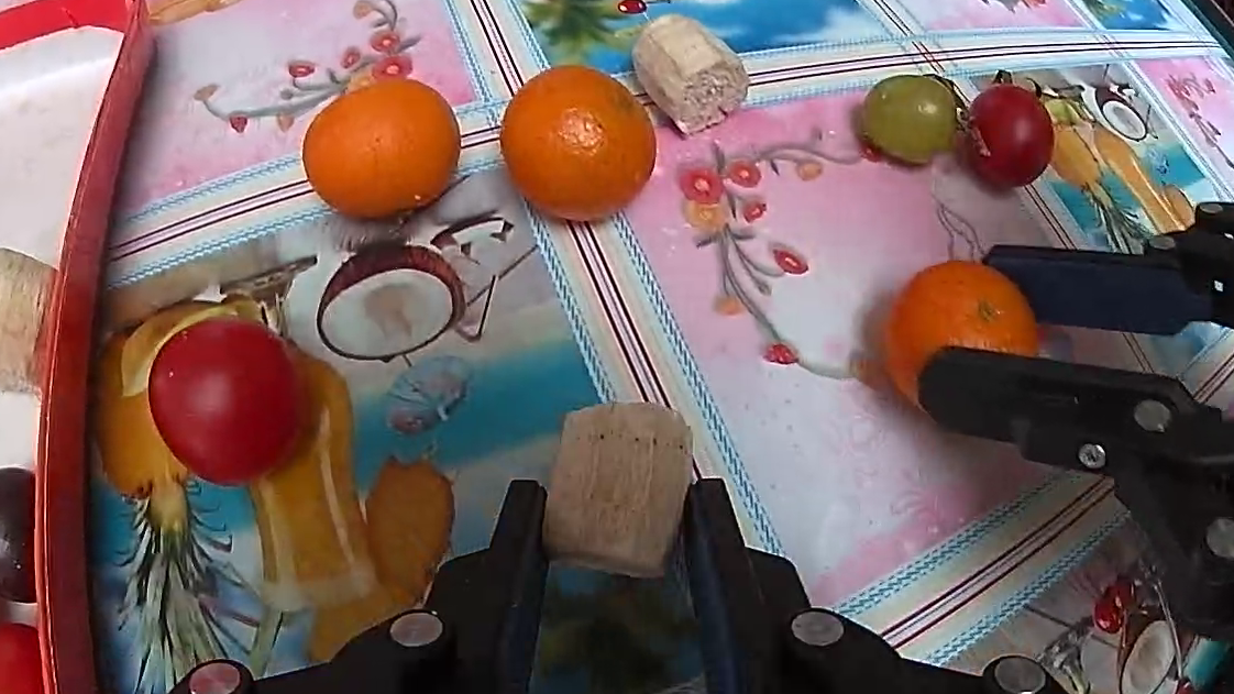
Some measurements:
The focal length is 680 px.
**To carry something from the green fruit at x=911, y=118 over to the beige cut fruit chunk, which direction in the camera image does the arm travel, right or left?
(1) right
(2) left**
2

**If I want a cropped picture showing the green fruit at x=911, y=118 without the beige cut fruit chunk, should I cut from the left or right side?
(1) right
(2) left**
2

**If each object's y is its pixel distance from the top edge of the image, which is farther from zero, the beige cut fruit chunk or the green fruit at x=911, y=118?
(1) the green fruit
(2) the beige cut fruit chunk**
2

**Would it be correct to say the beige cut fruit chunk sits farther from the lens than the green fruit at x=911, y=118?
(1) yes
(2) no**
2

